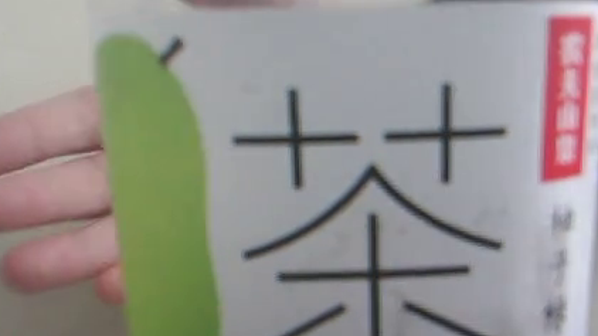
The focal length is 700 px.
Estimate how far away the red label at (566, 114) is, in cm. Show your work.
True size ~ 1.6 cm
Edges: (564, 178), (571, 17)
Size in the image = sqrt((571 - 564)**2 + (178 - 17)**2) = 161 px
Depth = focal length * true size / size in the image = 700 * 1.6 / 161 = 7.0 cm
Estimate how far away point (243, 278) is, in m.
0.074
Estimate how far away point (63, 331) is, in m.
0.287
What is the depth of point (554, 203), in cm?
7.5
